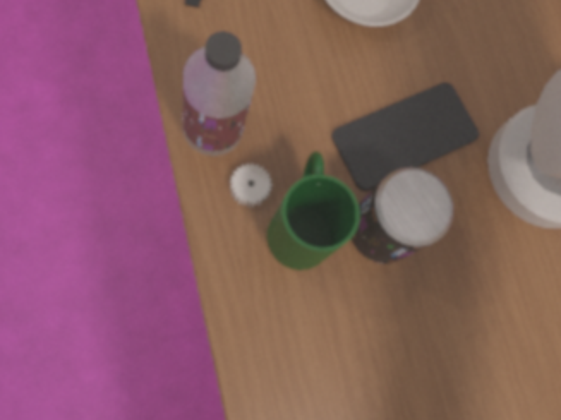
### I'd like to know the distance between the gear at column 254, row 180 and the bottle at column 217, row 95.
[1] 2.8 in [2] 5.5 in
2

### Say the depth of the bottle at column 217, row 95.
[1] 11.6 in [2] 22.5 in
2

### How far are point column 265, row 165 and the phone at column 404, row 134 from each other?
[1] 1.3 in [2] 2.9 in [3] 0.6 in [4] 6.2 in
4

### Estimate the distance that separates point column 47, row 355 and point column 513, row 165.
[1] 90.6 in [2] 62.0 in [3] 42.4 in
3

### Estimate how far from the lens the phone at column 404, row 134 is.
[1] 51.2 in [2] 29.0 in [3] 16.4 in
2

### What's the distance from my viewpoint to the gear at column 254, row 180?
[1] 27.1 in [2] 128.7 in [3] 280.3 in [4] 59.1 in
1

